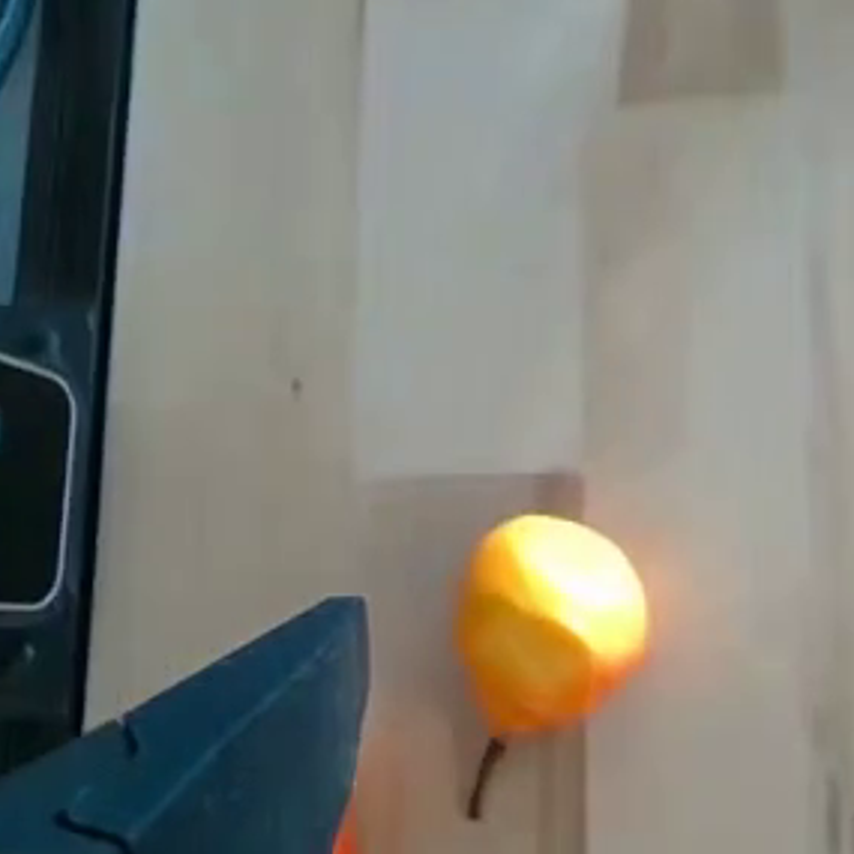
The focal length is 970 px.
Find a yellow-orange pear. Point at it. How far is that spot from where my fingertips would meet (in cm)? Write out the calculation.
Where the fingertips would meet: pixel (661, 626), depth ≈ 10.9 cm
Yellow-orange pear: pixel (549, 621), depth ≈ 14.2 cm
Forward = object depth - fingertip depth = 14.2 - 10.9 = 3.3 cm
Right of the fingertips ≈ -1.3 cm
Down from the fingertips ≈ 0.5 cm
Straight-line distance = √(forward² + right² + down²) = √(3.3² + (-1.3)² + 0.5²) = 3.6 cm
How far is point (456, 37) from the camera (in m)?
0.189
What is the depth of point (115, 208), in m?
0.193
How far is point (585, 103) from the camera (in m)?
0.182
